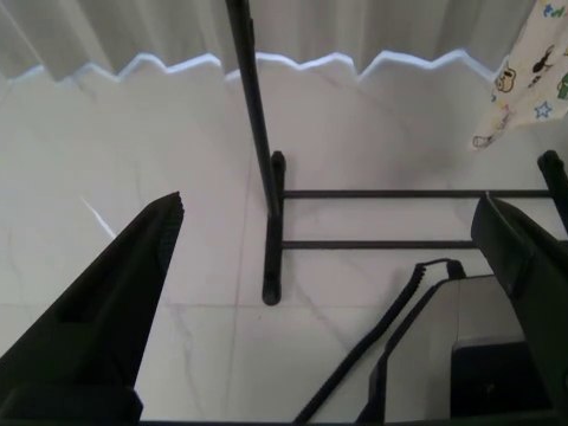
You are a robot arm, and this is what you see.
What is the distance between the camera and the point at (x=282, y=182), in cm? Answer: 97.4 centimetres
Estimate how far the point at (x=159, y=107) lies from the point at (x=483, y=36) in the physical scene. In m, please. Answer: 0.993 metres
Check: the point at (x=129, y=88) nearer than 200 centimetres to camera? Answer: yes
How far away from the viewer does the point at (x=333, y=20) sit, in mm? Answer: 1139 millimetres
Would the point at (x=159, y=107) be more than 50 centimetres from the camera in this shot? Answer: yes
